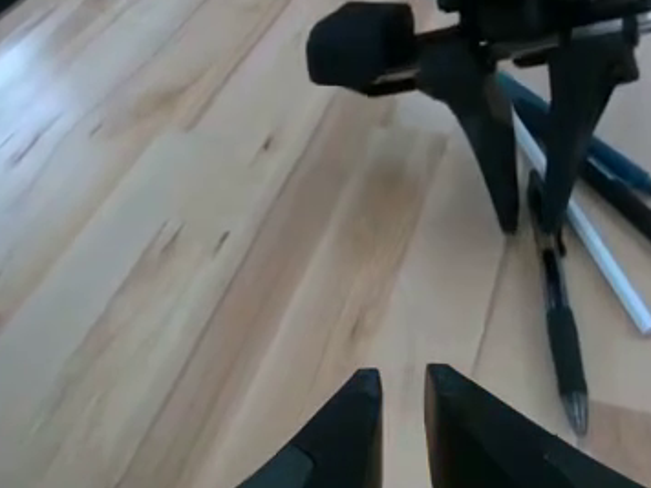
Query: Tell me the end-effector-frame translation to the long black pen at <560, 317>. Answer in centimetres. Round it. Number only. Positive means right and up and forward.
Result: [8, -4, 13]
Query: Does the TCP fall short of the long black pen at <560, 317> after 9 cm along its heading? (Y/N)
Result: Y.
